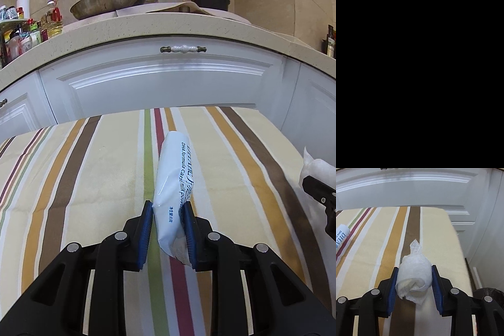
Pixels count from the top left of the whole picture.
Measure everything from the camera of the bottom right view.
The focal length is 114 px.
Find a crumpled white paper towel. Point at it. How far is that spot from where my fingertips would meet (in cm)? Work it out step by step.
Where the fingertips would meet: at (415, 273), depth ≈ 12.9 cm
Crumpled white paper towel: at (415, 276), depth ≈ 9.1 cm
Forward = object depth - fingertip depth = 9.1 - 12.9 = -3.8 cm
Right of the fingertips ≈ -0.1 cm
Down from the fingertips ≈ -0.8 cm
Distance = √(forward² + right² + down²) = √((-3.8)² + (-0.1)² + (-0.8)²) = 3.9 cm
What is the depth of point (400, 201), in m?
0.454
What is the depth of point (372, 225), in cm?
26.5
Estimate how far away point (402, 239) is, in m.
0.222
